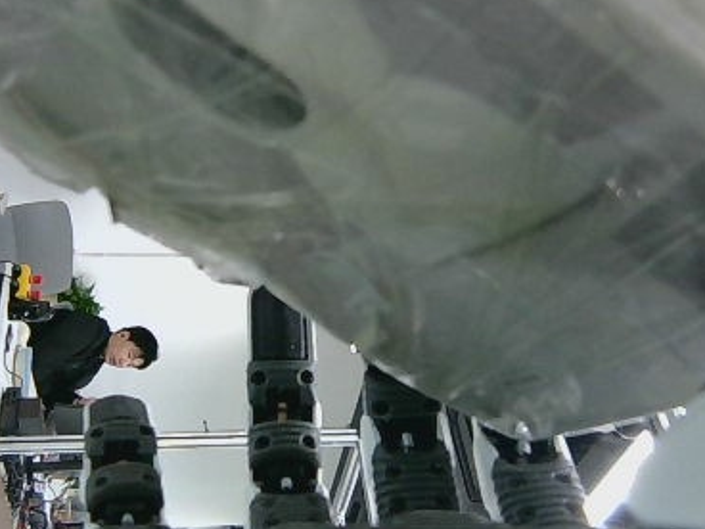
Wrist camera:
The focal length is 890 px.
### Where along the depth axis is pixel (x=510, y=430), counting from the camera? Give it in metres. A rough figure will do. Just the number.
0.19

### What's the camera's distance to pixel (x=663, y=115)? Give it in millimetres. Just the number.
148

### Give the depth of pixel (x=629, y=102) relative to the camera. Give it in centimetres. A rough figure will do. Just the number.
16

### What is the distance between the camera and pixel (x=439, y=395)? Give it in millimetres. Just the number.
191

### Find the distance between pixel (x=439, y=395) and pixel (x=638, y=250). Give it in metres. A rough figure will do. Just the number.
0.05

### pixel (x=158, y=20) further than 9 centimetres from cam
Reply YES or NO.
YES

